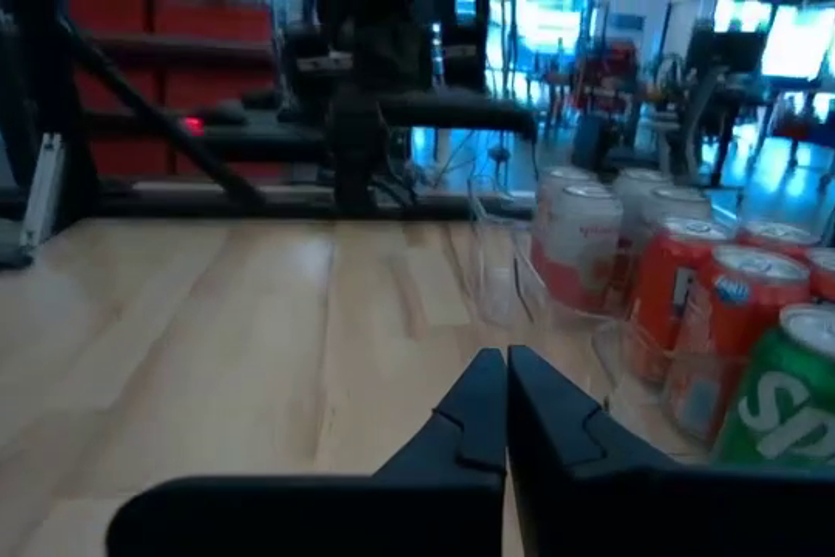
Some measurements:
Is the white can near [585, 217] more than 0.09 m wide, edge to edge? Return a boolean.
false
How long is the white can near [585, 217] from one end to the other? Tell me briefly.
0.112 m.
Of the two, the red can near [753, 280] and the white can near [585, 217], which is closest to the camera? Answer in a sentence.
The red can is in front.
